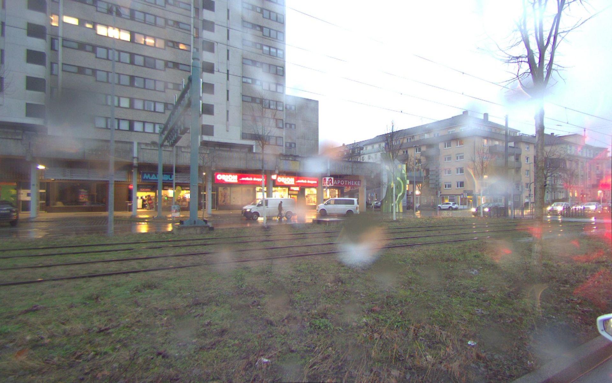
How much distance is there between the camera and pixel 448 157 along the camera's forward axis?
6689 cm

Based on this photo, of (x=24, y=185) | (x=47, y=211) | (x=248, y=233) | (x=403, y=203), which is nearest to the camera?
(x=248, y=233)

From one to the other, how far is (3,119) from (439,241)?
39.0 metres

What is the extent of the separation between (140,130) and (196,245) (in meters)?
37.8

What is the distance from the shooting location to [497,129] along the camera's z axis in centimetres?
6854

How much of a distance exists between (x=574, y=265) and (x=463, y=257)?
6.92ft

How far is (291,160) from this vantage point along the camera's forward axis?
37.3m

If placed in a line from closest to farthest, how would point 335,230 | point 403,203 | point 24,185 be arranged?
point 335,230
point 24,185
point 403,203

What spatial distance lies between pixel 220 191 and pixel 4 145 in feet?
66.4

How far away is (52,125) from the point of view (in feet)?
108

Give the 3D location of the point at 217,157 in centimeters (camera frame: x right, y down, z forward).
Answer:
(-951, -369, 3293)

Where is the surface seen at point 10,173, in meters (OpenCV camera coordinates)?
(-28.60, -1.91, 30.09)

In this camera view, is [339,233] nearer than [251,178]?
Yes

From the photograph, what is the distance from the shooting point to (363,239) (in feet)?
33.7

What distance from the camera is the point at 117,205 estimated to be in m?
34.5

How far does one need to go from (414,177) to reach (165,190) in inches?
1452

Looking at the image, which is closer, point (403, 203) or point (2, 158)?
point (2, 158)

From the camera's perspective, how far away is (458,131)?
6391 cm

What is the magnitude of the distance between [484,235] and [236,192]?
33.8 metres

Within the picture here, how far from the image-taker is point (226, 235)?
37.7 ft

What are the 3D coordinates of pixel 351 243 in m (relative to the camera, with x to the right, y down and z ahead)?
(1.32, 1.44, 9.59)

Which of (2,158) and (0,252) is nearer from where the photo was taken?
(0,252)

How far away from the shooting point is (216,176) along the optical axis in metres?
34.3
